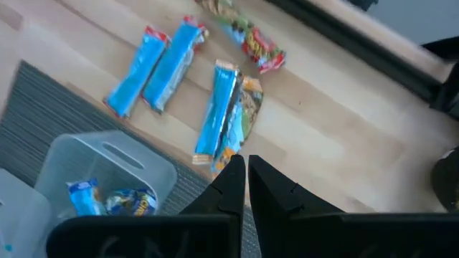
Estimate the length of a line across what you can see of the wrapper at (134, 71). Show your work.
Real size ≈ 12.3 cm
Edge pixels: (113, 112), (157, 31)
Size in the image = √((157 − 113)² + (112 − 31)²) = 92 px
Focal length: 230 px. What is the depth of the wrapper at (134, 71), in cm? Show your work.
Distance from the camera = focal length × real size ÷ size in the image = 230 × 12.3 ÷ 92 = 30.8 cm
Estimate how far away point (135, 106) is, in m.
0.326
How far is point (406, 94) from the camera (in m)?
0.268
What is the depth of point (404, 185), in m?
0.284
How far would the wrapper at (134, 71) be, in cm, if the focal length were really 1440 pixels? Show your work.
Distance from the camera = focal length × real size ÷ size in the image = 1440 × 12.3 ÷ 92 = 192.5 cm
